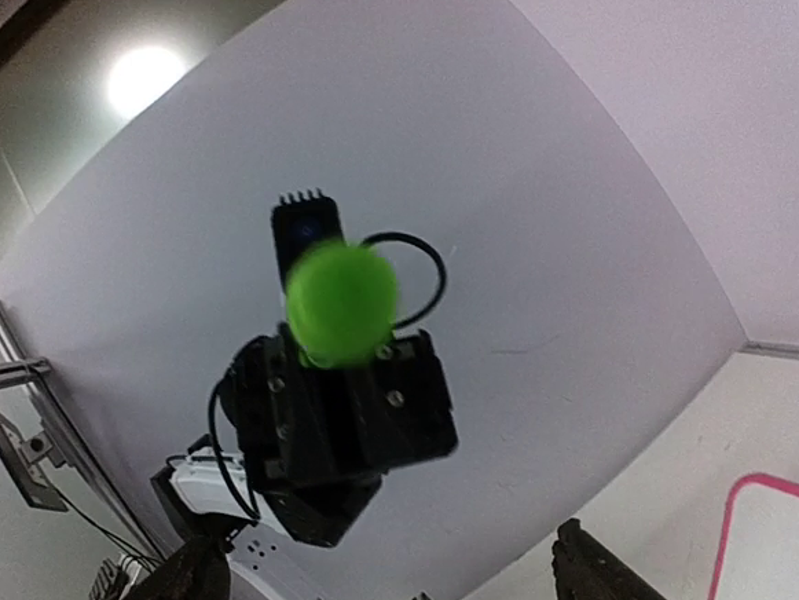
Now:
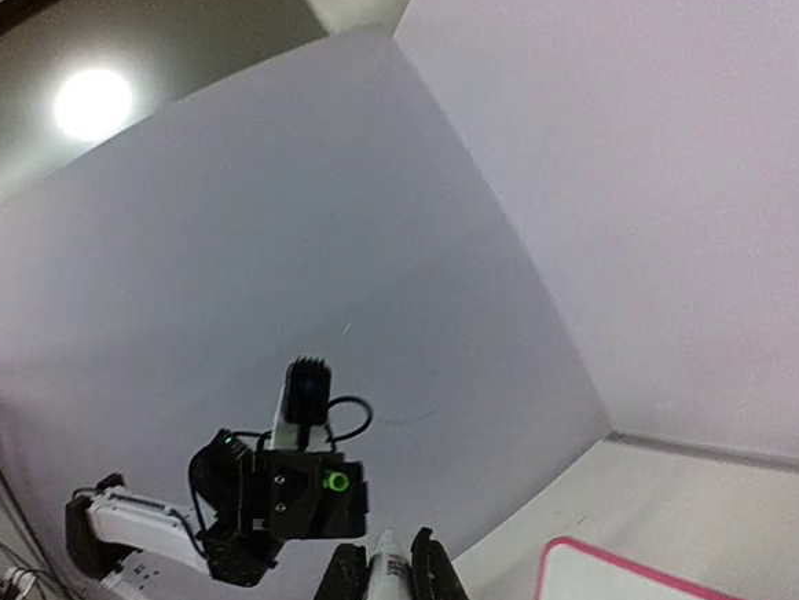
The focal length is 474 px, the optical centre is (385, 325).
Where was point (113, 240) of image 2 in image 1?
[181, 198]
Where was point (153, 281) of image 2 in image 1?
[230, 233]
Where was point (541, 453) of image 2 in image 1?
[675, 373]
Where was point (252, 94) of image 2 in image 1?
[304, 23]
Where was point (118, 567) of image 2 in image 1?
[229, 545]
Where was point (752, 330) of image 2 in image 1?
out of view
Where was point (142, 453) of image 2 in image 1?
hidden
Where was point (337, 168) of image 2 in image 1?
[413, 83]
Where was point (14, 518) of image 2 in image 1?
[115, 506]
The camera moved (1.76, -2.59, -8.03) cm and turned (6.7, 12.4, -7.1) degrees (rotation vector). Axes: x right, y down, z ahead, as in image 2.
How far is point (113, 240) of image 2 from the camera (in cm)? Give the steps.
Same point in image 1: (181, 198)
Lens distortion: too large to triangulate
Estimated depth ≈ 69.7 cm
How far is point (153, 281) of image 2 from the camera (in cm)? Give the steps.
Same point in image 1: (230, 233)
Lens distortion: too large to triangulate
Estimated depth ≈ 71.1 cm
